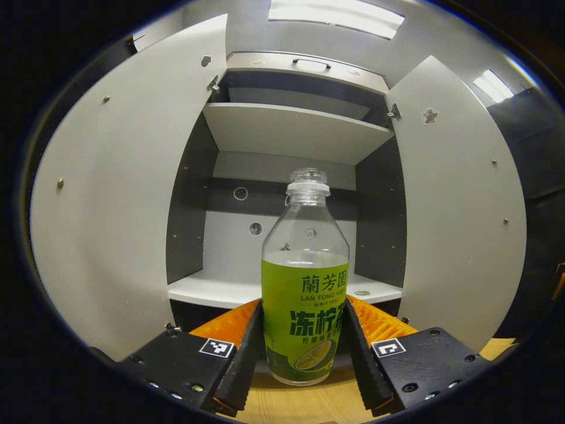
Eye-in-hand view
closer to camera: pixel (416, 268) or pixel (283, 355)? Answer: pixel (283, 355)
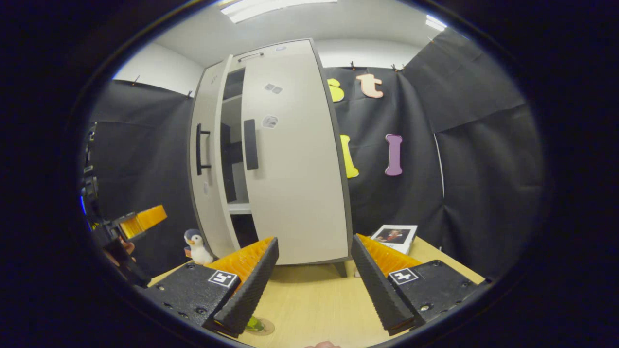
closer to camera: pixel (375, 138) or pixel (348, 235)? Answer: pixel (348, 235)
